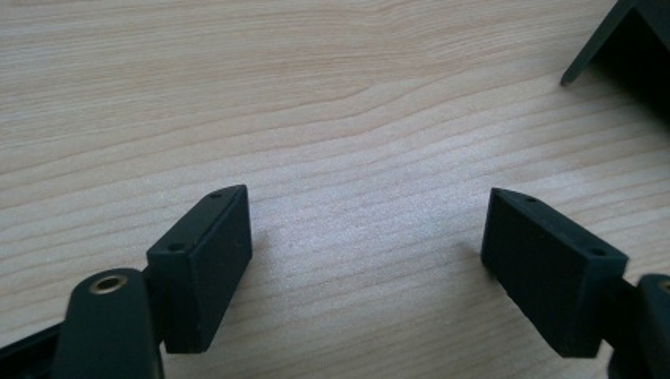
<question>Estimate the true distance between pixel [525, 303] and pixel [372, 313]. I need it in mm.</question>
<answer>40</answer>
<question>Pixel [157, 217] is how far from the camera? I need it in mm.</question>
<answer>112</answer>
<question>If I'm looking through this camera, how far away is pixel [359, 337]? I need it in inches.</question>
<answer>3.8</answer>
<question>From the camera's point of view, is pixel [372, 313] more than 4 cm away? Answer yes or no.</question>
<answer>yes</answer>
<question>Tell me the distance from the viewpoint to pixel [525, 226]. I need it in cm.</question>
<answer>7.7</answer>
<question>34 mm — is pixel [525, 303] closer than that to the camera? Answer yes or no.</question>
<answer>no</answer>
